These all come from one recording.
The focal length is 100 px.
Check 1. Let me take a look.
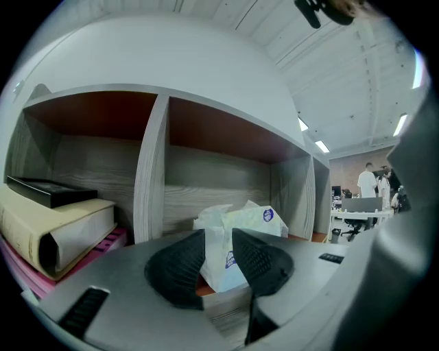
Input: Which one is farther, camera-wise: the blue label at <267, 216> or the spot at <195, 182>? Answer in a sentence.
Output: The spot at <195, 182> is farther.
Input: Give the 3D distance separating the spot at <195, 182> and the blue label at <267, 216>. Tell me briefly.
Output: Around 15.3 centimetres, point to point.
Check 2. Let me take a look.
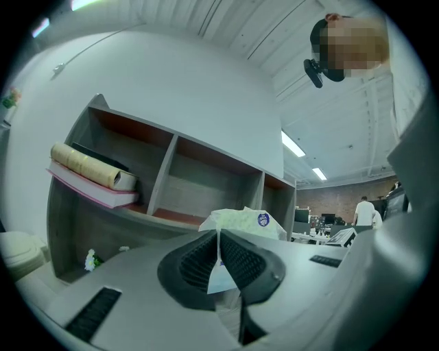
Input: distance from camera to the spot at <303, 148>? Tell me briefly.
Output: About 222.6 centimetres from the camera.
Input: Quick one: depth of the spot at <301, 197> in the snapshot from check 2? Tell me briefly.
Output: Approximately 443.9 centimetres.
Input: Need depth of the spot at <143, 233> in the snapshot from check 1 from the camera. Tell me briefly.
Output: 6.2 centimetres.
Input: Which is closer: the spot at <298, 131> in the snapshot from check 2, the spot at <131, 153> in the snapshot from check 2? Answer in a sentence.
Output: The closer one is the spot at <131, 153> in the snapshot from check 2.
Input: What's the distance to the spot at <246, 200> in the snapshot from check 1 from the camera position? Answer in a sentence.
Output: The camera is 26.6 centimetres from the spot at <246, 200> in the snapshot from check 1.
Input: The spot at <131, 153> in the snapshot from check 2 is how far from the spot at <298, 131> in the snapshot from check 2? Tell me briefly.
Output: ~260.6 centimetres
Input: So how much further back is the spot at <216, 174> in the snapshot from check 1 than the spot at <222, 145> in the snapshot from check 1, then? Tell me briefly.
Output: Approximately 3.5 centimetres.
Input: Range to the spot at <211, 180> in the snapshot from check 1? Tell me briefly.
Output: Around 23.2 centimetres.
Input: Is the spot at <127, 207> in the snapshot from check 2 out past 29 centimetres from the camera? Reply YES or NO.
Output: NO.
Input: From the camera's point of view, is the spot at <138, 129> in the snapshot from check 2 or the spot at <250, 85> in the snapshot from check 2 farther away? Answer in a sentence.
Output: The spot at <250, 85> in the snapshot from check 2 is further.
